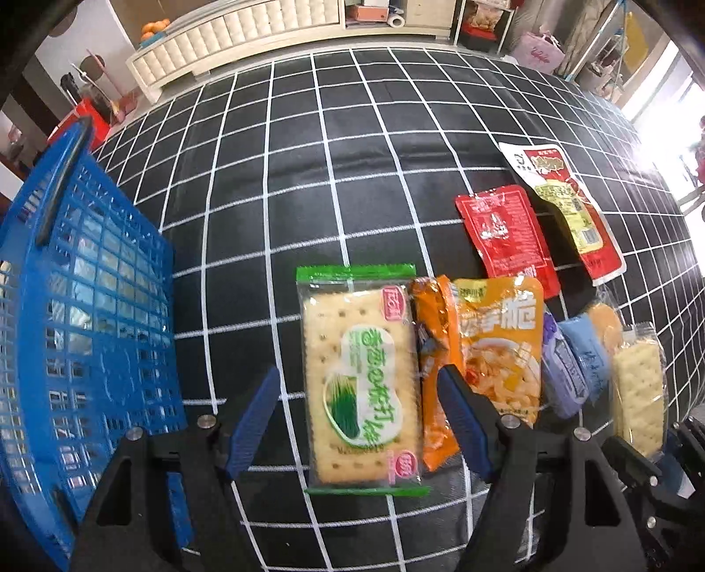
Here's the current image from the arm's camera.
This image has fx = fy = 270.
Does the green-edged cracker pack seen at [359, 374] fall at a range of less than 0.29 m from the camera?
(a) No (b) Yes
Answer: (b)
how far is the green-edged cracker pack seen at [359, 374] from the purple packet seen at [563, 374] in real life
(a) 0.129 m (b) 0.073 m
Answer: (a)
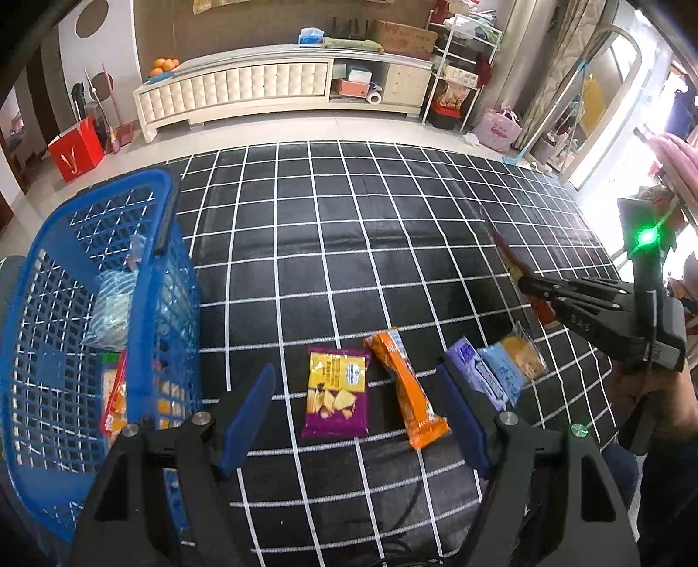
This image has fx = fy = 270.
Does the purple packet seen at [475, 371] fall at a range of less than 0.5 m from the camera?
(a) No (b) Yes
Answer: (b)
how far is the blue basket seen at [165, 244] from the purple packet seen at [475, 371] in real life
(a) 0.097 m (b) 0.416 m (c) 0.158 m (d) 0.256 m
Answer: (d)
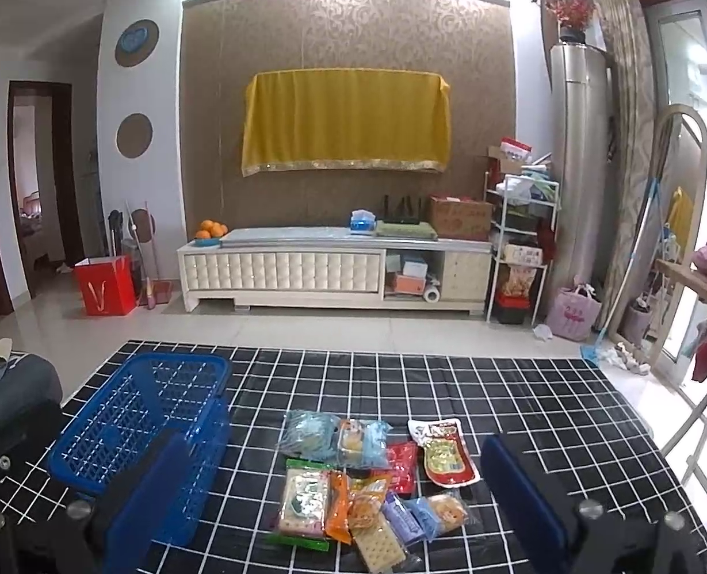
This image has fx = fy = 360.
Does the green-edged cracker packet seen at [304, 502] fall at a range of less than 0.2 m from the camera?
(a) No (b) Yes
Answer: (a)
how far is the green-edged cracker packet seen at [304, 502] from the snacks seen at [367, 482] in real life
(a) 0.170 m (b) 0.091 m (c) 0.048 m
Answer: (b)
